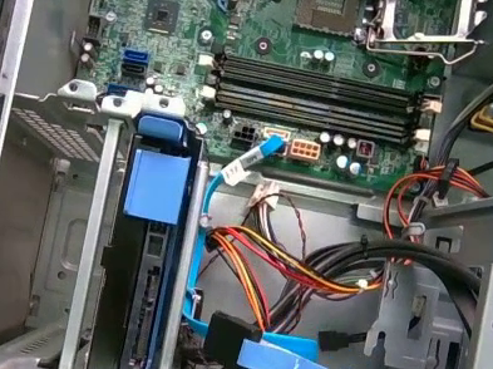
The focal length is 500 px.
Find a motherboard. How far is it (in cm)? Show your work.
Location: (240, 25)
Endpoints: (92, 11), (445, 69)
Size in pixels = sqrt((445 - 92)^2 + (69 - 11)^2) = 358 px
True size: about 24.2 cm
Distance from the camera = focal length * true size / size in pixels = 500 * 24.2 / 358 = 33.8 cm
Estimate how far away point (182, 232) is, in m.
0.20
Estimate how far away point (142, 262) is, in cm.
19.7
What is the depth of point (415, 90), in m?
0.33
